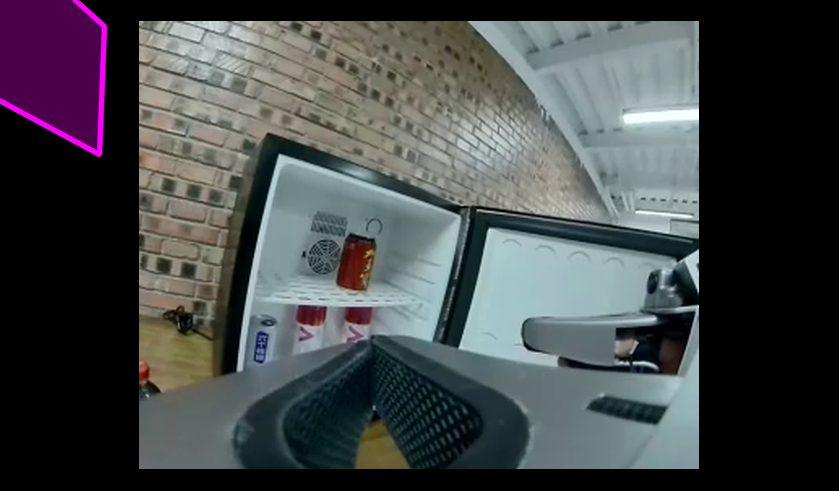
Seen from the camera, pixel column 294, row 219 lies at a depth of 479 mm.
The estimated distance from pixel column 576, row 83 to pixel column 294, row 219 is 3039 mm.
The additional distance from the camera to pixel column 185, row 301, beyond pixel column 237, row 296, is 299 mm.
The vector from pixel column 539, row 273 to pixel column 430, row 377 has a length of 426 mm.
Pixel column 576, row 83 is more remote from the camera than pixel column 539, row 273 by 1684 mm.
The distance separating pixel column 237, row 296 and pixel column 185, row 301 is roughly 592 mm.
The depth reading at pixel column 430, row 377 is 81 mm.
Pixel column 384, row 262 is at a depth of 663 mm.
